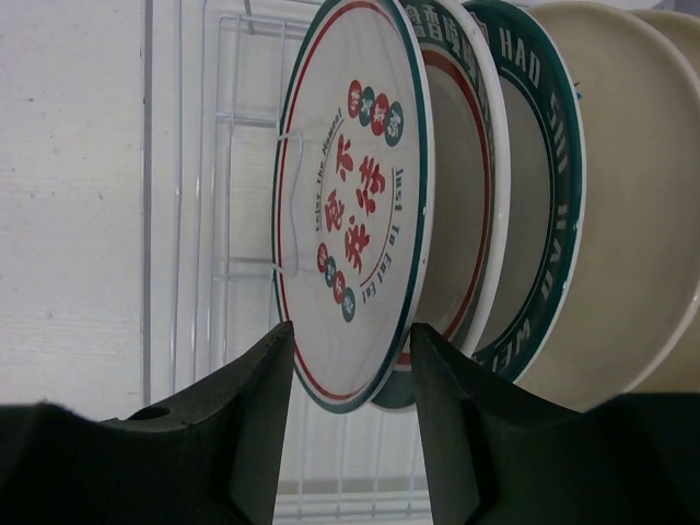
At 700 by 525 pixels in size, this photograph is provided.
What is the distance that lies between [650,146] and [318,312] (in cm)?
16.3

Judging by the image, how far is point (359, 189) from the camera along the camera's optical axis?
0.189 m

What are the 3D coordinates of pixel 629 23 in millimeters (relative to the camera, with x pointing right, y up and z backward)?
(108, 96, -168)

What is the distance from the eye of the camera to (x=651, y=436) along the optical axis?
0.107 feet

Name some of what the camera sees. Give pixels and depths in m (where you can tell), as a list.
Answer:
- red ring (485, 197)
- green-banded plate (547, 219): 0.160 m

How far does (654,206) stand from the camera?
16.1 centimetres

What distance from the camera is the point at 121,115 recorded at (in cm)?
29.2

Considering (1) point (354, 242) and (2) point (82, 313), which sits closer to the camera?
(1) point (354, 242)

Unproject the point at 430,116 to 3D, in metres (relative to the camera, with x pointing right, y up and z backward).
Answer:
(0.024, 0.048, -0.137)

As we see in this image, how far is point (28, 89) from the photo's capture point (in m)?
0.281

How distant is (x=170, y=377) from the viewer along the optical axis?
323mm

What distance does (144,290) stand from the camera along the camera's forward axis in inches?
12.25

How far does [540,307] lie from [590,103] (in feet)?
0.318

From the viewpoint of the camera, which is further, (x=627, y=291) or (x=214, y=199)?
(x=214, y=199)

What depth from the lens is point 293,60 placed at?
30.3 centimetres

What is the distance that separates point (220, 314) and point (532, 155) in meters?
0.243

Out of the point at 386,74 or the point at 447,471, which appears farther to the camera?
the point at 386,74
